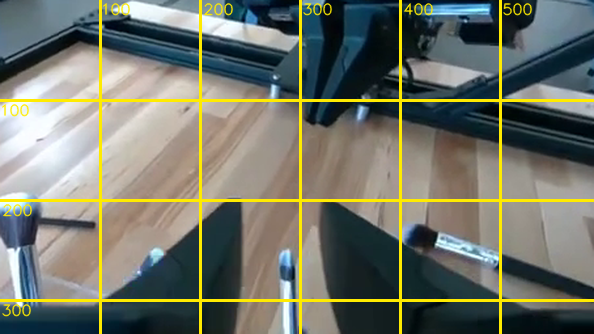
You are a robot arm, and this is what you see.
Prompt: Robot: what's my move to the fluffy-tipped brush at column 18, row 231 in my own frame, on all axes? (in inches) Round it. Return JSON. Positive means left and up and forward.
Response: {"left_in": 5, "up_in": -2, "forward_in": 3}

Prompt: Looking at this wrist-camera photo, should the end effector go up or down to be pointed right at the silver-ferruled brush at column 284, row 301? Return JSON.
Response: {"value": "down"}

